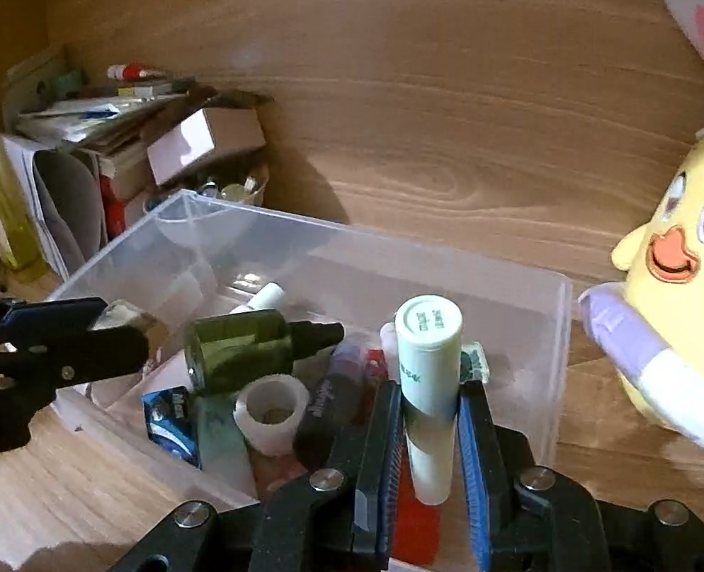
(1) Can you tell how far point (542, 166) is from the camera? Round it.
Solution: about 28 cm
(2) At what distance from the camera does point (355, 490) appear? Round it.
Solution: about 8 cm
(3) I need to know which is nearer the camera, point (688, 15) or point (484, 56).
Solution: point (688, 15)
(4) Can you measure point (484, 56) to point (319, 367)? Round it.
Solution: about 22 cm
(5) Give an estimate of the distance between point (355, 490) and point (215, 126). Round it.
Solution: about 30 cm
